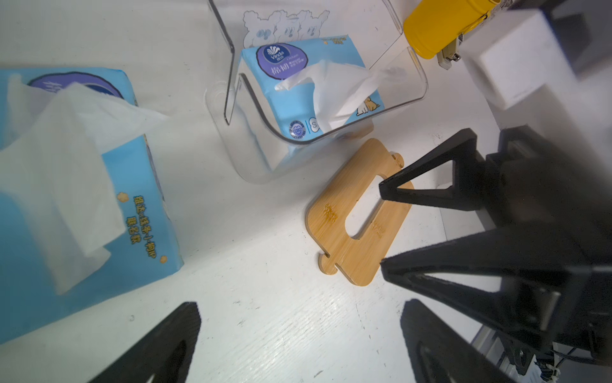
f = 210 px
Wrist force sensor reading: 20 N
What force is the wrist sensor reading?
20 N
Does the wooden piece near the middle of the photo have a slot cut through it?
Yes, the wooden piece has a long rounded slot in it.
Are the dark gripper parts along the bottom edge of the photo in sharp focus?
No, the dark parts along the bottom edge look blurry.
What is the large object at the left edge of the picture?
A blue pack of tissues
need distance the counter at pixel column 265, row 298 to point column 123, row 123
I need it in m.
0.171 m
